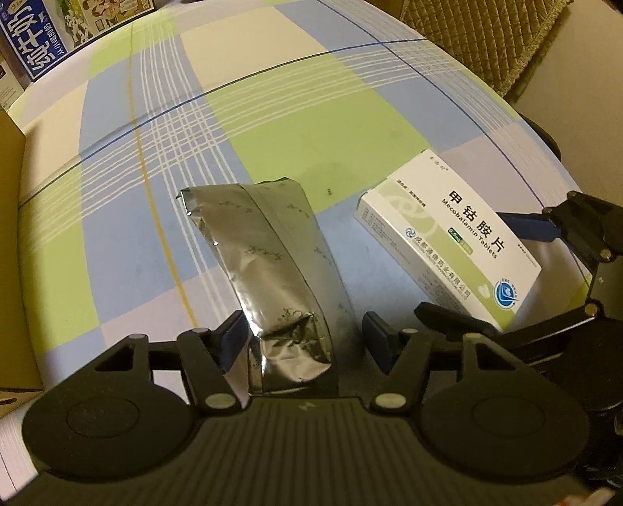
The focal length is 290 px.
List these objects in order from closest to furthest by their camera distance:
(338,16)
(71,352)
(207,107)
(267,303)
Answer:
(267,303), (71,352), (207,107), (338,16)

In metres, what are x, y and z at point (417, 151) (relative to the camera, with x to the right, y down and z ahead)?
(0.093, -0.080, 0.221)

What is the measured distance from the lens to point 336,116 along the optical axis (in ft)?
0.766

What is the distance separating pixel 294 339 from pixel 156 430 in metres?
0.063

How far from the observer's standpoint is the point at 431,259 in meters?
0.158

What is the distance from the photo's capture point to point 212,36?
0.955 feet

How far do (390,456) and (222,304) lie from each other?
144 millimetres

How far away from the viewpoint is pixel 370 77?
0.848ft

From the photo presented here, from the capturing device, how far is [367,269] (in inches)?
7.15

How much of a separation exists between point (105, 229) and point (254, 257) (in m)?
0.156

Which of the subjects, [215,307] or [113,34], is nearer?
[215,307]

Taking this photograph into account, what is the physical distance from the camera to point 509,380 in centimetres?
5.7

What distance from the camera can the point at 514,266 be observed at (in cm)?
15.6

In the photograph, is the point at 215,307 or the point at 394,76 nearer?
the point at 215,307

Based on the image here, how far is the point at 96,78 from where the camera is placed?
0.270m

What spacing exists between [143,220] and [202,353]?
15.2 centimetres

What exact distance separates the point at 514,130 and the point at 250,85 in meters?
0.287

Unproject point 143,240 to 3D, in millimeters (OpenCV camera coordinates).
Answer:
(-117, -5, 186)

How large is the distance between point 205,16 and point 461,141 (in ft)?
1.313

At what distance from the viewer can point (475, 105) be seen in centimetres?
25.2

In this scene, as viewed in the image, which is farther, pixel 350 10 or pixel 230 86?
pixel 350 10

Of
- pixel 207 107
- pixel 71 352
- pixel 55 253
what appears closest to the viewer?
pixel 71 352

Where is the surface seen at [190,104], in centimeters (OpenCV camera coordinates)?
(-11.1, -13.7, 24.0)
